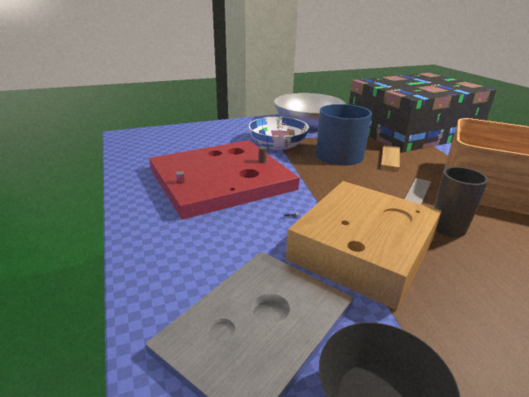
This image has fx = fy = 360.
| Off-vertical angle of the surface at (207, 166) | 90 degrees |
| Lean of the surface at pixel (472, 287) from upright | 90 degrees |
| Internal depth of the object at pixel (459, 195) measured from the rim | 7.9 cm |
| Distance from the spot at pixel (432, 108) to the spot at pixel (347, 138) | 20.7 cm |
